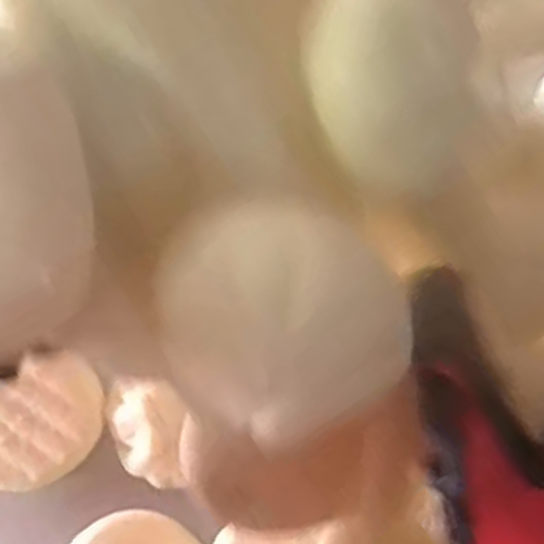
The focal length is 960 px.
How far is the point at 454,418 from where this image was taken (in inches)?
10.89

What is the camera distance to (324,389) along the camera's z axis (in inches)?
10.45

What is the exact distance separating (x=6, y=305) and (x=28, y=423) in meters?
0.263

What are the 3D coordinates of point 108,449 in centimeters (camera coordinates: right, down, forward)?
(-8.8, 9.7, 52.6)

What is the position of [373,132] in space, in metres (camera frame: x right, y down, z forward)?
(0.030, -0.040, 0.281)

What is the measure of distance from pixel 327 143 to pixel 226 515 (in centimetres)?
15.1

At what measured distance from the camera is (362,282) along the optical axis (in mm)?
260

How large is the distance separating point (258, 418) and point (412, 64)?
4.27 inches

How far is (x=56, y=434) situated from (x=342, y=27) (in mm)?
299

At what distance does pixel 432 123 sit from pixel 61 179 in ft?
0.353

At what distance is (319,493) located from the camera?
0.351m

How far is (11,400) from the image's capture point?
493 millimetres

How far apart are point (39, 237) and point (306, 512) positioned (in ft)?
0.556

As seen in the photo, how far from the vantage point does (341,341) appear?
0.260m

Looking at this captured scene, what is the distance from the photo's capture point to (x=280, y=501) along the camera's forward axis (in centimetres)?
35.4

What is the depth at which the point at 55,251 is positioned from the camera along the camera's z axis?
243mm

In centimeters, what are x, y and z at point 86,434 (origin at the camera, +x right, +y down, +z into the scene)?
(-9.4, 8.3, 49.7)

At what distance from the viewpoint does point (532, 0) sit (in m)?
0.524
